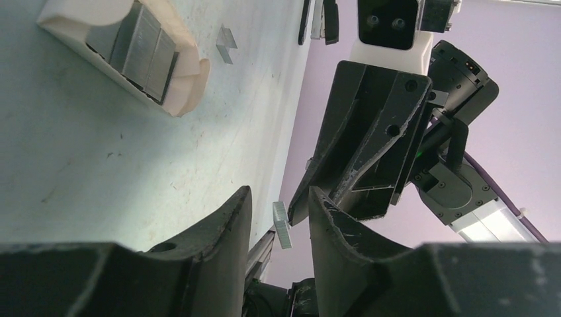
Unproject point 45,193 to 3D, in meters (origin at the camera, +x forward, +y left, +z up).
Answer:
(0.083, 0.069, -0.010)

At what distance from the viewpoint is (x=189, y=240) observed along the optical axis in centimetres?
8.0

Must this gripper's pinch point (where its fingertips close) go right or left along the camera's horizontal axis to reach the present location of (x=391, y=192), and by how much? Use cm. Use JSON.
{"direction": "right", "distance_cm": 7.9}

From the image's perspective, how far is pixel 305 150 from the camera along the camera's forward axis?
0.77m

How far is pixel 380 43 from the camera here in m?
0.21

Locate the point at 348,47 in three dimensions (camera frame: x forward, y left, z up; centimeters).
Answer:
(76.9, -18.0, 30.5)

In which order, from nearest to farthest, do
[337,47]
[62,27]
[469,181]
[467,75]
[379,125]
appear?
[62,27] → [379,125] → [467,75] → [469,181] → [337,47]

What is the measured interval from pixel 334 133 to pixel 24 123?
15.2 centimetres

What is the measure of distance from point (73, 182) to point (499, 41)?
92.1cm

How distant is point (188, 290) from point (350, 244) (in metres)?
0.04

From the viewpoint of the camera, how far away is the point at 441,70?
0.810 ft

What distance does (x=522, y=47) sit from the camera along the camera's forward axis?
691mm

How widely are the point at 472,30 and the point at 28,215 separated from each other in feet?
3.03

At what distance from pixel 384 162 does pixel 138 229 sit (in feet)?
0.52

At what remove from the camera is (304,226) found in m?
0.77

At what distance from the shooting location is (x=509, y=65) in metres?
0.70

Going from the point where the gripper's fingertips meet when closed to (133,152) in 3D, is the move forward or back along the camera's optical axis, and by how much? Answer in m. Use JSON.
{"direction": "back", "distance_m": 0.030}

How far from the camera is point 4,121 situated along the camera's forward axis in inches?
2.69

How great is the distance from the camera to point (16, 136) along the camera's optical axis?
0.235 ft

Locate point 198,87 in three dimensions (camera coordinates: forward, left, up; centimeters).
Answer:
(12.4, 3.6, 3.1)

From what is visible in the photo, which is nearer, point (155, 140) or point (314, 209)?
point (314, 209)

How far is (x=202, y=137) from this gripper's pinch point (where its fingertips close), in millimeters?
70

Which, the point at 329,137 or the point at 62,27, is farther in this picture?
the point at 329,137

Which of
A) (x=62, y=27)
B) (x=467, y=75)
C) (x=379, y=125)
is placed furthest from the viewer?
(x=467, y=75)

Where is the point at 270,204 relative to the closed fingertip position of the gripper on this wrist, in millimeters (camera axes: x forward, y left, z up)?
(456, 22, -78)

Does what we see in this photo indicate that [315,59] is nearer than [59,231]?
No

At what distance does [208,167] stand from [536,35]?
87.6cm
